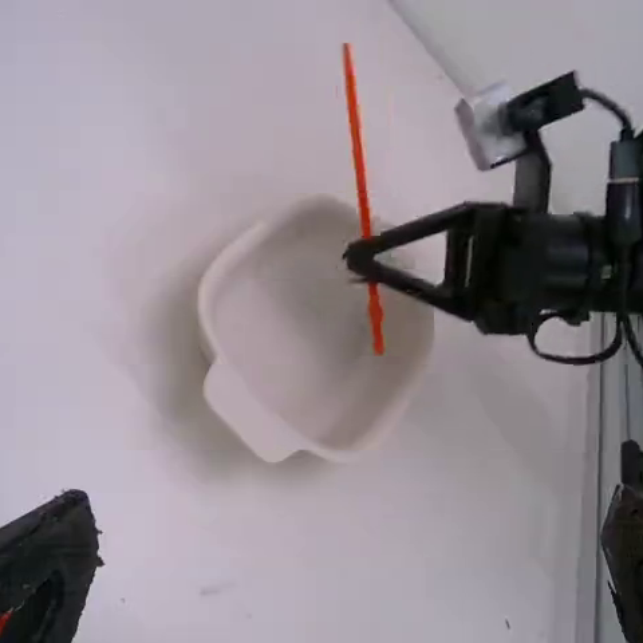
the white dish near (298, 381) separation from fingertips (centimetres)	24.9
